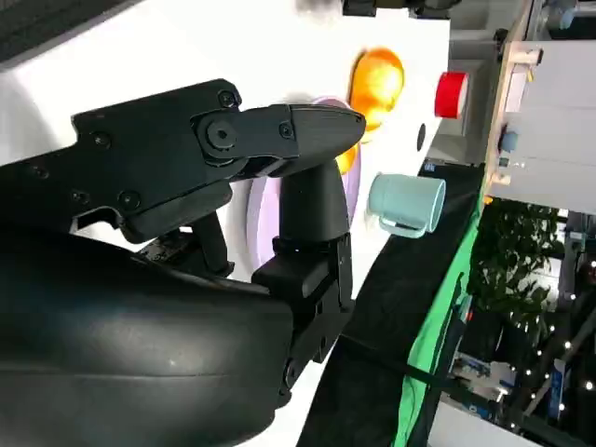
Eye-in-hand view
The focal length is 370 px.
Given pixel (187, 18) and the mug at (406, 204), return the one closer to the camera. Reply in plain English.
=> That's pixel (187, 18).
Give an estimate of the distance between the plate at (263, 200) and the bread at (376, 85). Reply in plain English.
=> It's about 213 mm.
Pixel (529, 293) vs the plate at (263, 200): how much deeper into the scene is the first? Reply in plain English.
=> It's 3689 mm farther away.
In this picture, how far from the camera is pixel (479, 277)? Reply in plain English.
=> Maybe 3910 mm.
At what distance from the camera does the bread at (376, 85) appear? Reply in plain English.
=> Looks like 395 mm.
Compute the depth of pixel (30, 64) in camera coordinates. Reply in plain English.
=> I'd say 146 mm.
